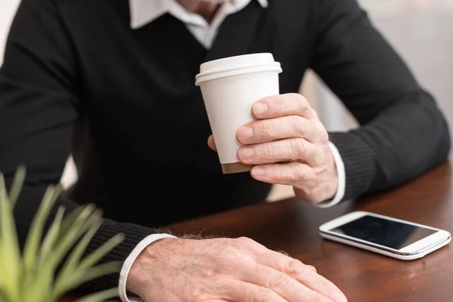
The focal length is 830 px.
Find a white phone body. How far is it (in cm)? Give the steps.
Pixel: (383, 250)
Opposite edges: (319, 227), (446, 244)
Apparent span = sqrt((446 - 319)^2 + (244 - 227)^2) = 128 px
Physical span: about 12.1 cm
Depth = focal length * physical span / apparent span = 830 * 12.1 / 128 = 78.5 cm
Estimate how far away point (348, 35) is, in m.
1.167
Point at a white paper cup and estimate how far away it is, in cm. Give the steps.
Pixel: (235, 98)
Opposite edges: (223, 171), (247, 54)
Apparent span = sqrt((247 - 223)^2 + (171 - 54)^2) = 119 px
Physical span: about 11.1 cm
Depth = focal length * physical span / apparent span = 830 * 11.1 / 119 = 77.4 cm
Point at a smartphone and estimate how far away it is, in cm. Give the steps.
Pixel: (384, 235)
Opposite edges: (319, 227), (448, 242)
Apparent span = sqrt((448 - 319)^2 + (242 - 227)^2) = 130 px
Physical span: about 12.6 cm
Depth = focal length * physical span / apparent span = 830 * 12.6 / 130 = 80.4 cm
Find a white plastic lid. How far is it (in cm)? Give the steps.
Pixel: (237, 66)
Opposite edges: (196, 75), (278, 62)
Apparent span = sqrt((278 - 196)^2 + (75 - 62)^2) = 83 px
Physical span: about 7.6 cm
Depth = focal length * physical span / apparent span = 830 * 7.6 / 83 = 76.0 cm
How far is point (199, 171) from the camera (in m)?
1.175
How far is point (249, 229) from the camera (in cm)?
88.4
